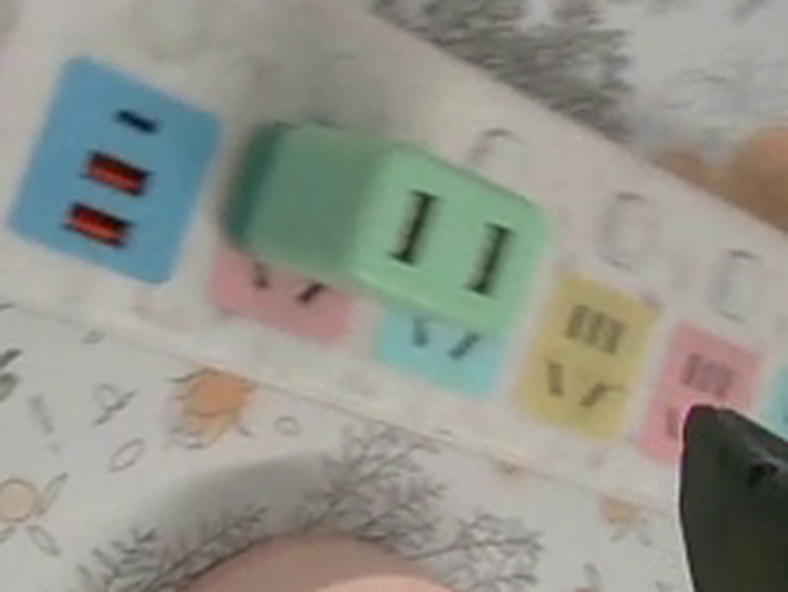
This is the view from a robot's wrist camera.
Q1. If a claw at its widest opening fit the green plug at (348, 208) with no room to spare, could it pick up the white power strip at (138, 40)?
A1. No

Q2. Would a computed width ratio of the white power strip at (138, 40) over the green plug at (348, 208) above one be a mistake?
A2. No

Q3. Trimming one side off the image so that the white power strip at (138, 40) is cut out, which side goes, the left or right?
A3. Left

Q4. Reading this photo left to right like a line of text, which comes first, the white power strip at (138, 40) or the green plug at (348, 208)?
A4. The white power strip

